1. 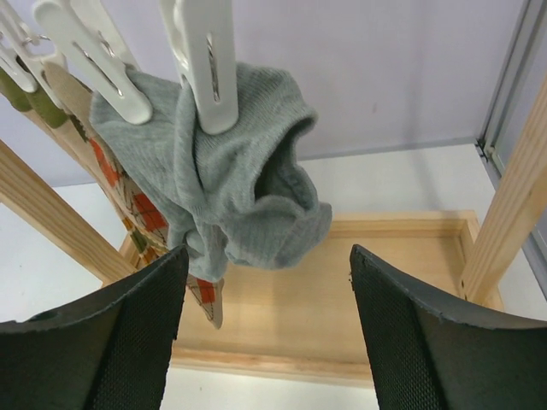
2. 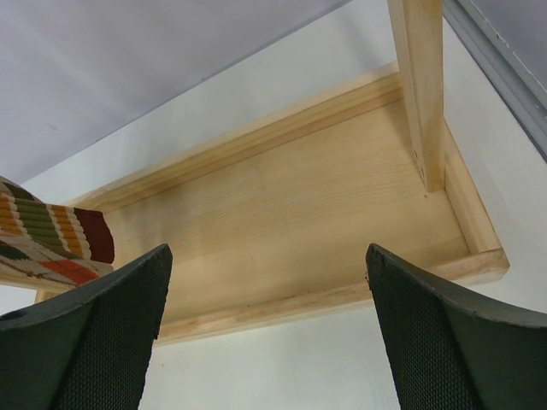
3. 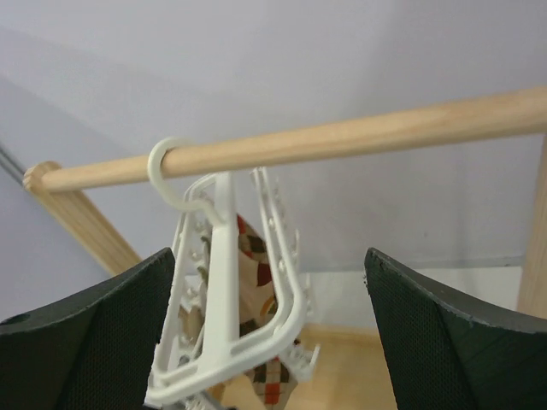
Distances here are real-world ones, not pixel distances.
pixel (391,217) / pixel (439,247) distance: 14.3 centimetres.
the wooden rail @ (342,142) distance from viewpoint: 23.9 centimetres.
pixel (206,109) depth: 65.9 centimetres.
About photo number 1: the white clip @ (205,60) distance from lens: 10.6 centimetres.
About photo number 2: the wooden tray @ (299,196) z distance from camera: 40.3 centimetres.
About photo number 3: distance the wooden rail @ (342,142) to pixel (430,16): 36.8 centimetres.
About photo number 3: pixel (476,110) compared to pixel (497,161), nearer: Pixel (476,110).
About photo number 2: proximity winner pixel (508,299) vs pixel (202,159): Pixel (508,299).
